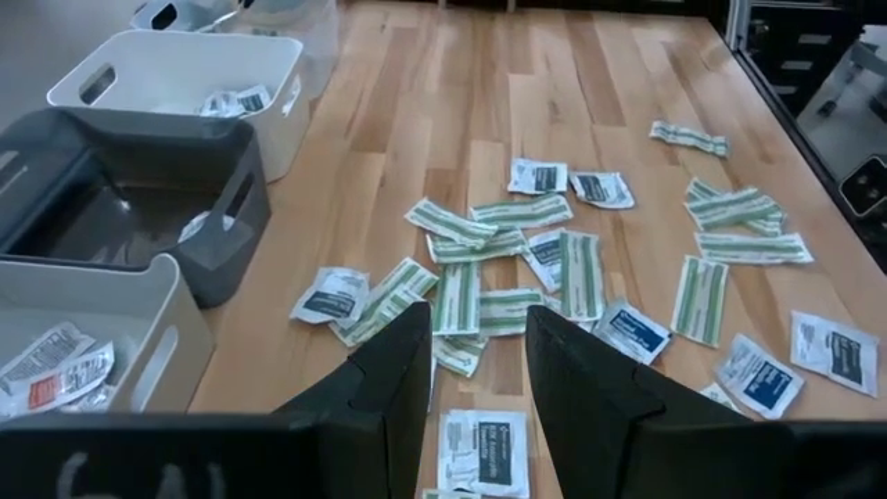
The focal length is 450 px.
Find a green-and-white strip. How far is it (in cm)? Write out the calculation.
Location: (697, 316)
Endpoints: (676, 296), (723, 306)
Span in the image = √((723 - 676)² + (306 - 296)²) = 48 px
Physical span ≈ 3.6 cm
Distance from the camera = focal length · physical span / span in the image = 450 · 3.6 / 48 = 33.8 cm
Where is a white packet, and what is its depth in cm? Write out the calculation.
Location: (481, 444)
Endpoints: (438, 453), (527, 453)
Span in the image = 527 - 438 = 89 px
Physical span ≈ 5.5 cm
Distance from the camera = focal length · physical span / span in the image = 450 · 5.5 / 89 = 27.8 cm
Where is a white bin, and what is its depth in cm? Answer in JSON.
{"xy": [153, 71], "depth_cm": 47.5}
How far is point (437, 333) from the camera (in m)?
0.325
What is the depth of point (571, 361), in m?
0.078
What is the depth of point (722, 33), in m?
0.657
